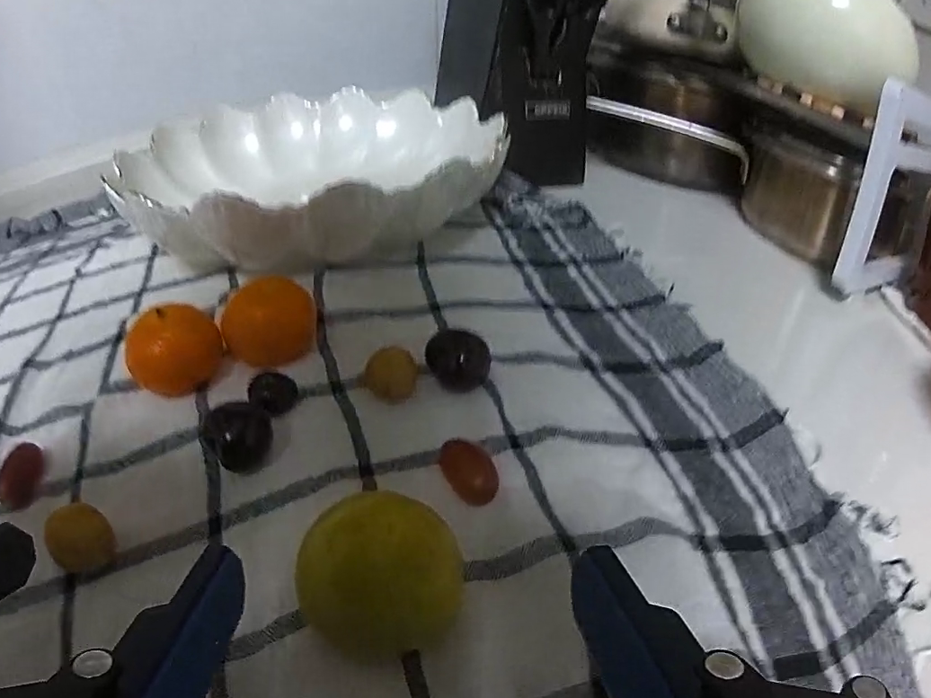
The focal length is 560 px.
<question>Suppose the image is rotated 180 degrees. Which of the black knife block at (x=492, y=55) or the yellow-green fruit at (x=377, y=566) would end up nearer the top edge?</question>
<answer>the yellow-green fruit</answer>
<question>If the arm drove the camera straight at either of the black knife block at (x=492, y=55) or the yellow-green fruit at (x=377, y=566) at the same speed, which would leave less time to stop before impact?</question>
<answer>the yellow-green fruit</answer>
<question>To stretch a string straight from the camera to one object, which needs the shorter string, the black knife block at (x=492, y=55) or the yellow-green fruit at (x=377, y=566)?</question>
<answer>the yellow-green fruit</answer>
